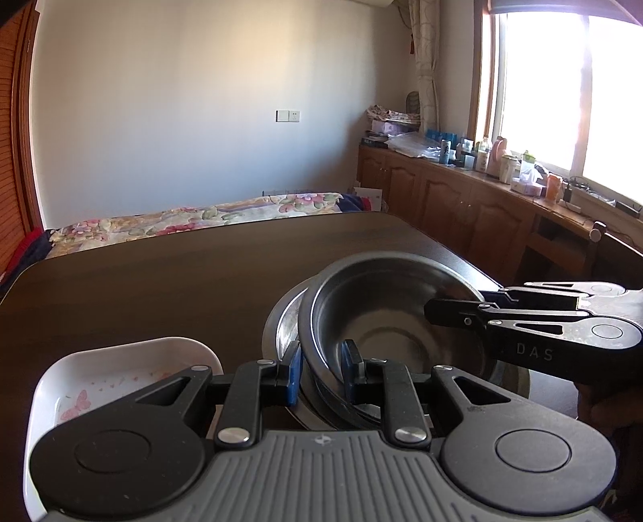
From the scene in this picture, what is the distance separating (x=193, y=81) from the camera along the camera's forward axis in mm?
1523

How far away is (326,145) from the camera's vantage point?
6.961 feet

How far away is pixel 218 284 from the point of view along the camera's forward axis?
311 millimetres

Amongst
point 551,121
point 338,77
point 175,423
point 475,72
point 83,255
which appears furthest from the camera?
point 338,77

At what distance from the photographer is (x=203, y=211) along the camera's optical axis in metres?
1.264

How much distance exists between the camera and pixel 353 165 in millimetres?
2279

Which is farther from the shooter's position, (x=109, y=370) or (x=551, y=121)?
(x=551, y=121)

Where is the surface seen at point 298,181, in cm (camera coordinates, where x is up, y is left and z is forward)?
(73.5, 20.5, 219.2)

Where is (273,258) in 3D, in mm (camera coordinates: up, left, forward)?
(24, 65, 370)

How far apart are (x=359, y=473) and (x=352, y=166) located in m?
2.428

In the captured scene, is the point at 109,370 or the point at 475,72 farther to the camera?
the point at 475,72

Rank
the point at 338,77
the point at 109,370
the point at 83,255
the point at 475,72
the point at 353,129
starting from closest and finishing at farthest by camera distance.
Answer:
the point at 109,370, the point at 83,255, the point at 475,72, the point at 338,77, the point at 353,129

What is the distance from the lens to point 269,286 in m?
0.315

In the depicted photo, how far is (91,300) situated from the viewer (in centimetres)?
26.1

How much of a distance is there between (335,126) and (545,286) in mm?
2216

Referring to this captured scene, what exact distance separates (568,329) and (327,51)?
2.345 m

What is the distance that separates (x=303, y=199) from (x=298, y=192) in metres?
0.847

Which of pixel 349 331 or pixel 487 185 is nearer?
pixel 349 331

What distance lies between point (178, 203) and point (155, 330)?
1981 millimetres

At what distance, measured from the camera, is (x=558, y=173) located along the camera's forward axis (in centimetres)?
123.2

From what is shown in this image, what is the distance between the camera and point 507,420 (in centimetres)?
5.8

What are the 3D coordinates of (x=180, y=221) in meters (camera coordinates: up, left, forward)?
(0.248, 0.630, 1.175)

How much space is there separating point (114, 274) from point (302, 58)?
2.101m
